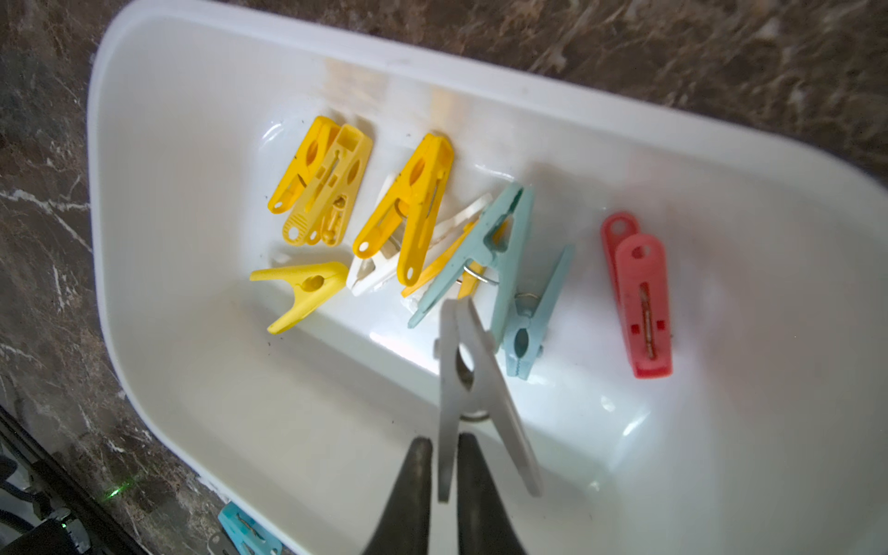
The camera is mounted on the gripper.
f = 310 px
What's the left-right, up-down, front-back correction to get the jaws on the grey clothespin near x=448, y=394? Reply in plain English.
Reaching the grey clothespin near x=448, y=394 means the fingers travel 0.00 metres to the right, 0.02 metres up and 0.00 metres forward.
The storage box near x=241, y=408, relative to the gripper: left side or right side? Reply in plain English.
With the gripper as reference, the storage box near x=241, y=408 sits to the left.
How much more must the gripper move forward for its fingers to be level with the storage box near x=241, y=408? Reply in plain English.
Along the tool axis, the storage box near x=241, y=408 sits beyond the tool tip by 0.05 metres.
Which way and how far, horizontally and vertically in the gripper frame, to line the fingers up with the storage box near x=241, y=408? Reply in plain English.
To line the gripper up with the storage box near x=241, y=408 in its own frame, it should move 0.10 metres to the left and 0.04 metres down.
